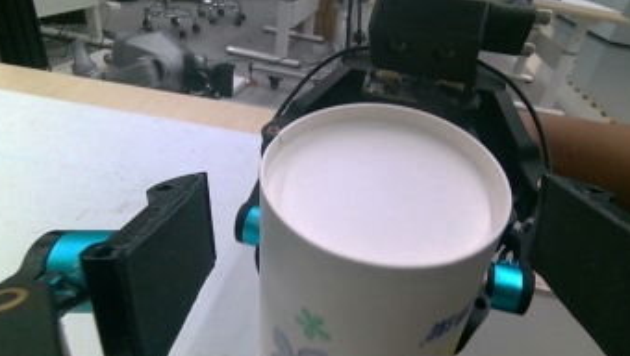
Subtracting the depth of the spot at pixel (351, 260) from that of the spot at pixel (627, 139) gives 20.2 centimeters.
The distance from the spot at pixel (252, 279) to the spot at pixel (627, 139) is 28.0 centimeters.
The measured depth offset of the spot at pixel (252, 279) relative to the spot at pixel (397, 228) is 21.0 centimeters.
